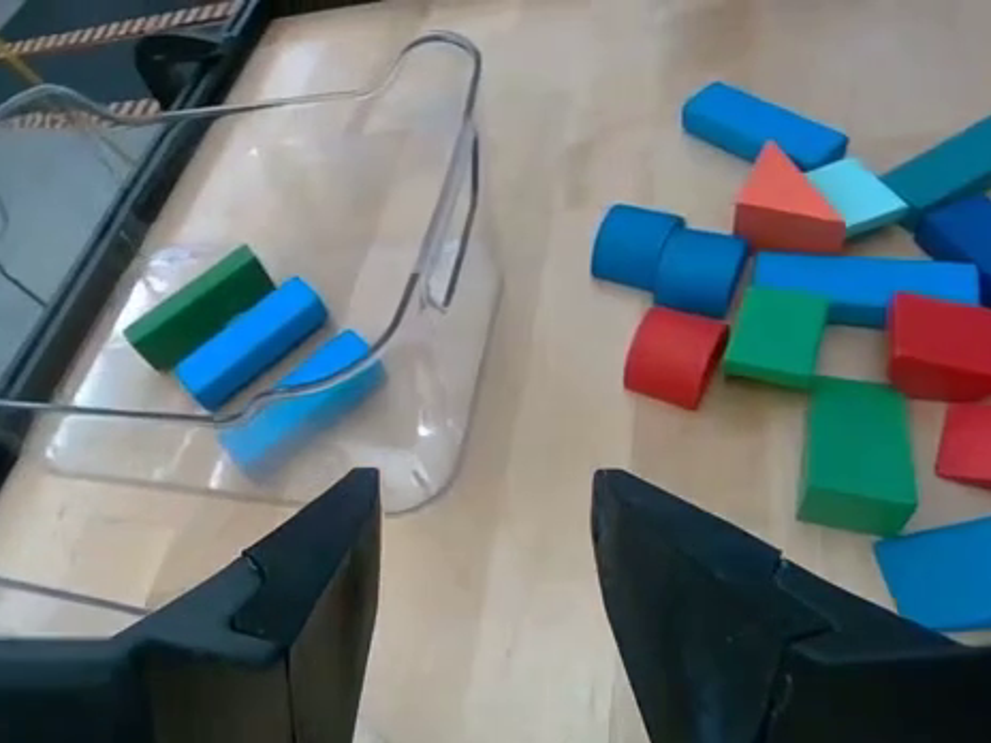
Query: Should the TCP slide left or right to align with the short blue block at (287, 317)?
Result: Left
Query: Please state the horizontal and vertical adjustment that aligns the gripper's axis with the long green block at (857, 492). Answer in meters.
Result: 0.121 meters to the right / 0.045 meters down
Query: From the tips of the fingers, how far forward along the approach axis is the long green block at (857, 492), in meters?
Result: 0.090 meters
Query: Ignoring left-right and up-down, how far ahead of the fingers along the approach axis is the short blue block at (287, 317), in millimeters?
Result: 219 millimeters
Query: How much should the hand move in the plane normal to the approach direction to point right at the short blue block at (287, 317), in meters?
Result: 0.075 meters to the left / 0.022 meters down
